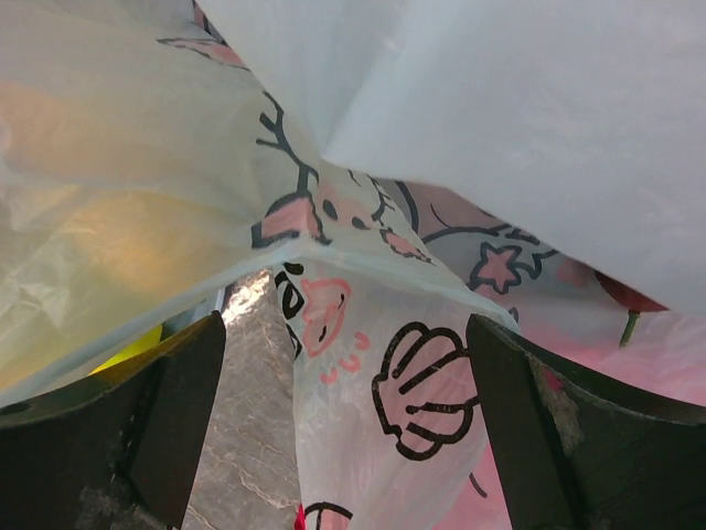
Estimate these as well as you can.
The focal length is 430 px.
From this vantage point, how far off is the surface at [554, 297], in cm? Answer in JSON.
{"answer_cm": 24.0}
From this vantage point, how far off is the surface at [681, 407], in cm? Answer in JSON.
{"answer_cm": 7.2}
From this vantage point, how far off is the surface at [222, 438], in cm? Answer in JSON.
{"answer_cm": 25.8}
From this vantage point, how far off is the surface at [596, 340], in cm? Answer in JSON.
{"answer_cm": 22.5}
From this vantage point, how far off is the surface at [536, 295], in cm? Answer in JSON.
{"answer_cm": 24.0}
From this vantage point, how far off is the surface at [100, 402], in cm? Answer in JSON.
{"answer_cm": 7.8}
